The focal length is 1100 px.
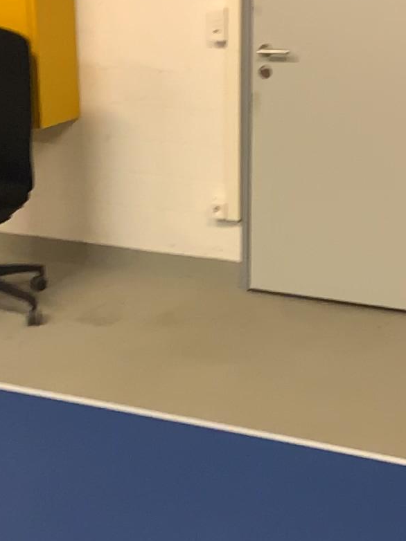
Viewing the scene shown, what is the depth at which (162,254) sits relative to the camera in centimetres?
482

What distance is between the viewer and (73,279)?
15.6ft

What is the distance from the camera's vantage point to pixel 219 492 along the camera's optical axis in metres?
1.54

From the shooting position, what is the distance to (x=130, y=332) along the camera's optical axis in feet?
13.9

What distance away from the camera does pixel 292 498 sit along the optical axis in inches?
60.2

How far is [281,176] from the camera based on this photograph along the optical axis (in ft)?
14.5

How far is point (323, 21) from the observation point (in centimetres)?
417

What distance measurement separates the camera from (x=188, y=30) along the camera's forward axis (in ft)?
14.6

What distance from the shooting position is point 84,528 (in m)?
1.46

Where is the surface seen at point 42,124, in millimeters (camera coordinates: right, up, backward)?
(-698, 637, -4801)
